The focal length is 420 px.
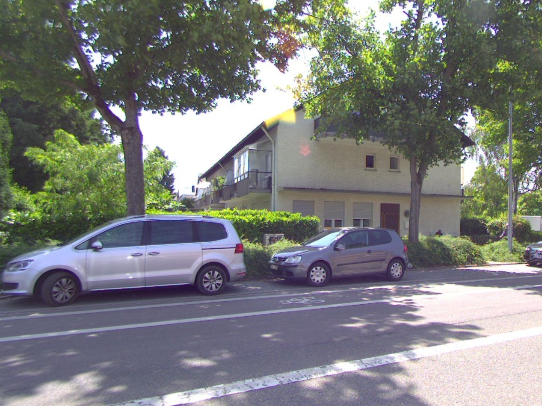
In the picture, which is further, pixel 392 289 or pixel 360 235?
pixel 360 235

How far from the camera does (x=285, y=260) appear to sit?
1067cm

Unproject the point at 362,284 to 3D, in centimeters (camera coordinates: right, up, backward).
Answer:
(232, -197, -1035)

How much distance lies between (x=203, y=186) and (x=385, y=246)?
111 feet

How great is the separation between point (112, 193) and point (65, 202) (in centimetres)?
167

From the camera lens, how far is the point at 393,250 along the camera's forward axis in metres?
11.6

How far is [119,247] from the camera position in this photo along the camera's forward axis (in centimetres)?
874

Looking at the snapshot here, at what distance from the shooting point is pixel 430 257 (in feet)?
49.5

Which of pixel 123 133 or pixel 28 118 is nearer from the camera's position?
pixel 123 133

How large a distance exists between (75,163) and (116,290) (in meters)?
8.06

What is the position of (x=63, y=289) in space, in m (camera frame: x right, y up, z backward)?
(-3.90, -1.60, -8.42)

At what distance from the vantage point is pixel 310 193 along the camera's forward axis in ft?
75.1

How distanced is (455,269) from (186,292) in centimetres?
907

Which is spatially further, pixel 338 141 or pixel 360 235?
pixel 338 141

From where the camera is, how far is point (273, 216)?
17.3m

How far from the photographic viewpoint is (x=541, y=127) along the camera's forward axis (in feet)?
58.4

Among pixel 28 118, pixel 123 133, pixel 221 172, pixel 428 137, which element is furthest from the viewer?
pixel 221 172

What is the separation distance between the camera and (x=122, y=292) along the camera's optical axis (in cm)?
936

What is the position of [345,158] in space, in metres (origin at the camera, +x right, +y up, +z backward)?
(4.20, 2.41, -23.55)

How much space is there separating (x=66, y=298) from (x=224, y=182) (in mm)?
23339

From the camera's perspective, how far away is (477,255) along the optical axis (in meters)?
16.1

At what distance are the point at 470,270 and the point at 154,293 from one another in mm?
9960

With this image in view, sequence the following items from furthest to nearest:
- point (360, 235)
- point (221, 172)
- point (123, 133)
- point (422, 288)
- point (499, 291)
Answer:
1. point (221, 172)
2. point (360, 235)
3. point (123, 133)
4. point (422, 288)
5. point (499, 291)
